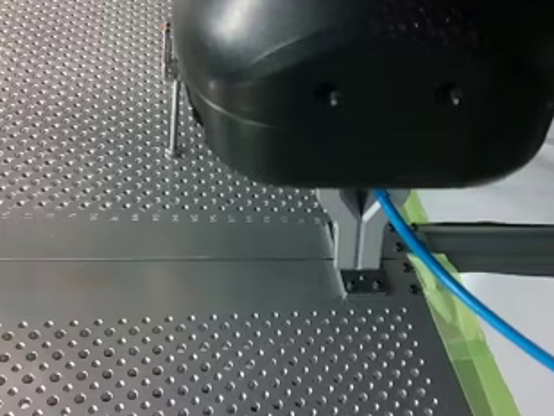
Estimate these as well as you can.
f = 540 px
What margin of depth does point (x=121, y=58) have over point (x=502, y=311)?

0.17 meters.

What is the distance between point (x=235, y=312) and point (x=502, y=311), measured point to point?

0.30 meters.

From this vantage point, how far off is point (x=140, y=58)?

0.77 meters.

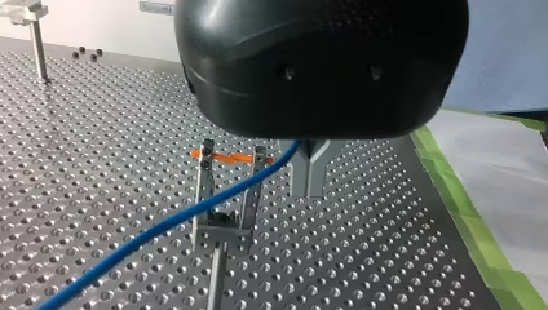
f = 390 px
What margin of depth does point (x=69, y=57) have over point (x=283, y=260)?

0.31 meters.

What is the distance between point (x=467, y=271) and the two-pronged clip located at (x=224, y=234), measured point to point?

0.29 meters.

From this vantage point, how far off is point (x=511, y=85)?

0.82 meters.

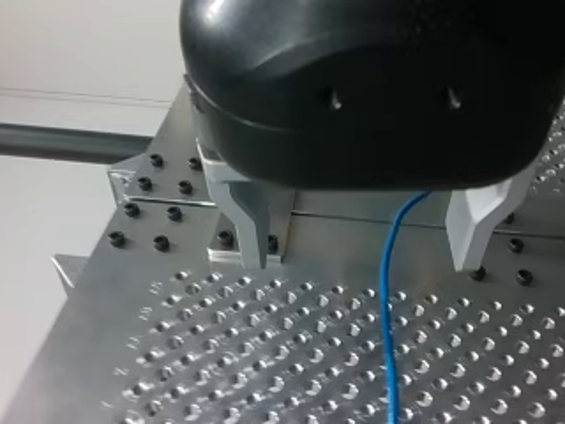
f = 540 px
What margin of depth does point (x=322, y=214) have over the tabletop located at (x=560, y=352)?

0.09 meters.

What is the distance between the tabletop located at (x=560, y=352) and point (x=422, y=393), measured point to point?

0.09 meters.

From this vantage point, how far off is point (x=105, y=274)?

0.35 meters.

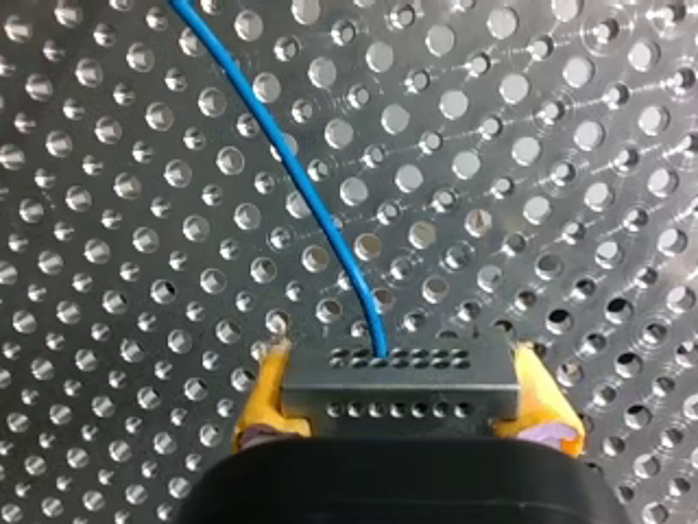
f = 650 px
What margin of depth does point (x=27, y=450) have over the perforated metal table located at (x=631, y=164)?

0.07 meters.

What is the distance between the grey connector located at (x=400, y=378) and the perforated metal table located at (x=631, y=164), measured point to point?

0.14 meters.

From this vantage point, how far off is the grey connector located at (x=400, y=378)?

0.12 meters.

